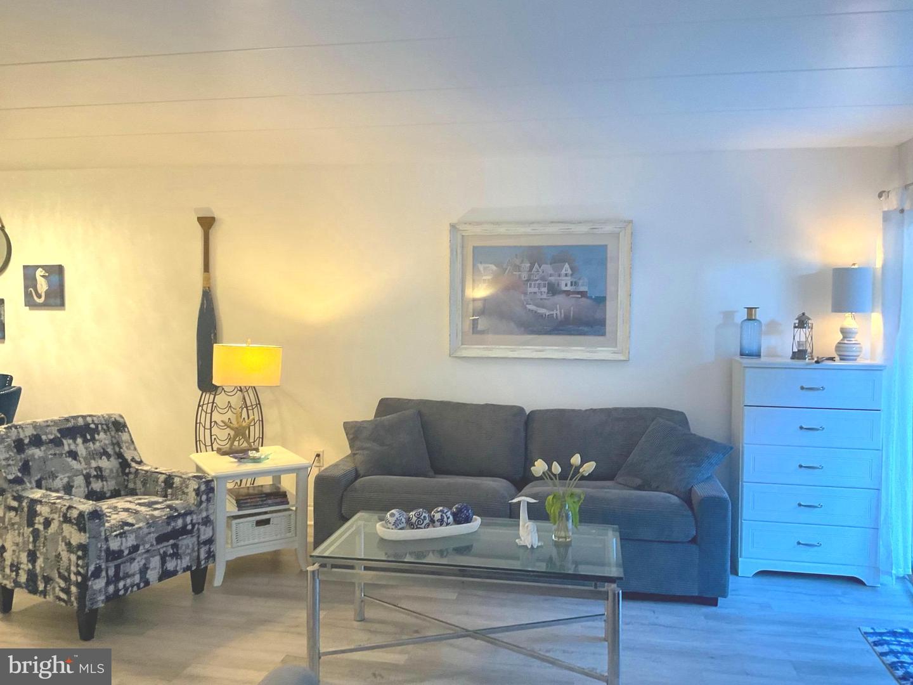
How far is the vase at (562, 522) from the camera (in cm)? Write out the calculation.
Edge pixels: (566, 503), (561, 543)
Real span ≈ 17.4 cm
Span in pixels = sqrt((566 - 561)^2 + (543 - 503)^2) = 40 px
Focal length ≈ 760 px
Depth = focal length * real span / span in pixels = 760 * 17.4 / 40 = 330.6 cm
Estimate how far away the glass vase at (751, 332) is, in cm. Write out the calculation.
Edge pixels: (751, 306), (750, 357)
Real span ≈ 29.6 cm
Span in pixels = sqrt((751 - 750)^2 + (357 - 306)^2) = 51 px
Depth = focal length * real span / span in pixels = 760 * 29.6 / 51 = 441.1 cm
